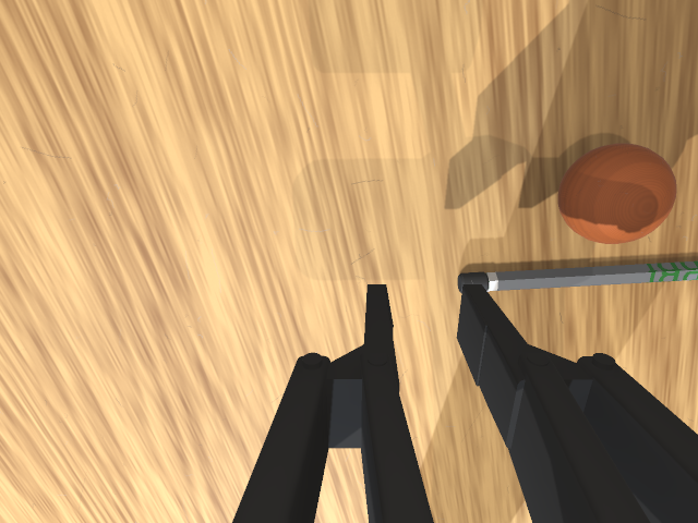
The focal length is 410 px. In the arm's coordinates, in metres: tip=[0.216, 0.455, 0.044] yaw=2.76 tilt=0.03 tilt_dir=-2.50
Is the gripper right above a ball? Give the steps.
Ball: pixel (616, 193)
Where the gripper would land: (400, 252)
Gap right in the image ≈ 0.071 m
Gap up in the image ≈ 0.035 m
Image right, in the arm's axes = (cos(yaw), sin(yaw)) = (cos(2.76), sin(2.76)) = (-0.928, 0.372)
Image up, in the arm's axes = (-sin(yaw), cos(yaw)) = (-0.372, -0.928)
Move = gap right * image right + gap up * image up = 0.071 * (-0.928, 0.372) + 0.035 * (-0.372, -0.928) = (-0.079, -0.006) m
Goal = tip + move = (0.216, 0.455) + (-0.079, -0.006) = (0.137, 0.449) m
Length of the move = sqrt((-0.079)^2 + (-0.006)^2) = 0.079 m
Lined up (within 0.02 m)? 0.079 >= 0.02, so no
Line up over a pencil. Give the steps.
Pencil: pixel (581, 276)
Where the gripper would land: (400, 252)
Gap right in the image ≈ 0.083 m
Gap up in the image ≈ -0.010 m
Image right, in the arm's axes = (cos(yaw), sin(yaw)) = (cos(2.76), sin(2.76)) = (-0.928, 0.372)
Image up, in the arm's axes = (-sin(yaw), cos(yaw)) = (-0.372, -0.928)
Move = gap right * image right + gap up * image up = 0.083 * (-0.928, 0.372) + (-0.010) * (-0.372, -0.928) = (-0.073, 0.040) m
Goal = tip + move = (0.216, 0.455) + (-0.073, 0.040) = (0.143, 0.495) m
Length of the move = sqrt((-0.073)^2 + 0.040^2) = 0.083 m
Already lined up (within 0.02 m)? 0.083 >= 0.02, so no
